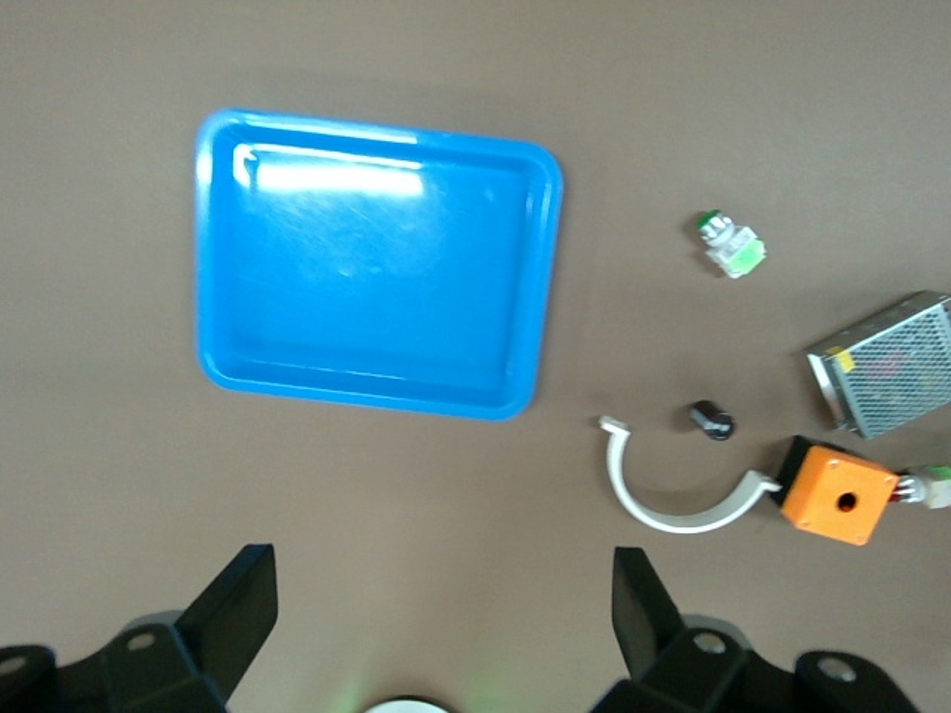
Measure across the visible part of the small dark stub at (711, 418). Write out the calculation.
Real span ≈ 4.8 cm
Edge pixels: (695, 402), (729, 436)
Span in the image = √((729 − 695)² + (436 − 402)²) = 48 px
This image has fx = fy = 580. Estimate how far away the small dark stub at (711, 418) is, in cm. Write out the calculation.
Distance = focal length × real span / span in the image = 580 × 4.8 / 48 = 58.0 cm
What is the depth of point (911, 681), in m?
0.673
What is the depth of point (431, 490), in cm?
62.5
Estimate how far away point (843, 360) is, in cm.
54.4
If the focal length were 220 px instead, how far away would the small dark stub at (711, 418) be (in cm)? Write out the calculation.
Distance = focal length × real span / span in the image = 220 × 4.8 / 48 = 22.0 cm
